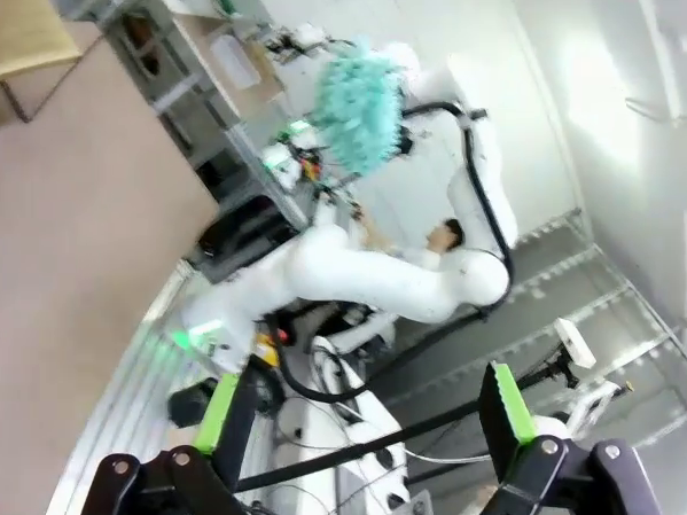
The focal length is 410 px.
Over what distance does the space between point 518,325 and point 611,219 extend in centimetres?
94.8

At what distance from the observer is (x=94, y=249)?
1.969 ft

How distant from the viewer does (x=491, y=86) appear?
2.744 metres

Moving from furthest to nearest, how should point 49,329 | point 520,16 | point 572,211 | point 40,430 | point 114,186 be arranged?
point 572,211 > point 520,16 > point 114,186 > point 49,329 > point 40,430

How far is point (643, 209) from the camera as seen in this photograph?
1.904 meters

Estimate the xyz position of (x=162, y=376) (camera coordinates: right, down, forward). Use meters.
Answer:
(-0.365, 0.235, 0.753)

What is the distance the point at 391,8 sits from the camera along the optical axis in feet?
8.736

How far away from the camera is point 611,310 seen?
217.4 centimetres

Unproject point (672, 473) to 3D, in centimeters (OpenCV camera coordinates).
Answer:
(160.9, 104.2, 135.8)

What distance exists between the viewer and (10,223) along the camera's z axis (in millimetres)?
448

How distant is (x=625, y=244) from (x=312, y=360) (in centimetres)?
223.0

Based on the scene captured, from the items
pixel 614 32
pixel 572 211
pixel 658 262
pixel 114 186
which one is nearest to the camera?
pixel 114 186

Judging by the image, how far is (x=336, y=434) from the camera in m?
0.963

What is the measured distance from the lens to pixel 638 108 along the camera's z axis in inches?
63.07

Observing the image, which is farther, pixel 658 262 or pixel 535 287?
pixel 535 287

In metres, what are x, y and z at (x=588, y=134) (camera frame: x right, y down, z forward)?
(1.519, -0.784, 2.196)

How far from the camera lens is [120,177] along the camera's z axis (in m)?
0.752

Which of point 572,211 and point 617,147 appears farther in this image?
point 572,211

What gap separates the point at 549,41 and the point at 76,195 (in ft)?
8.549

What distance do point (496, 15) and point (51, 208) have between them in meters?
3.091

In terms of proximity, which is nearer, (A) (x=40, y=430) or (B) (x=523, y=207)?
(A) (x=40, y=430)

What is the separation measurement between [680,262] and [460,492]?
1.766m

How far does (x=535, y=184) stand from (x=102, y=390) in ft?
10.180
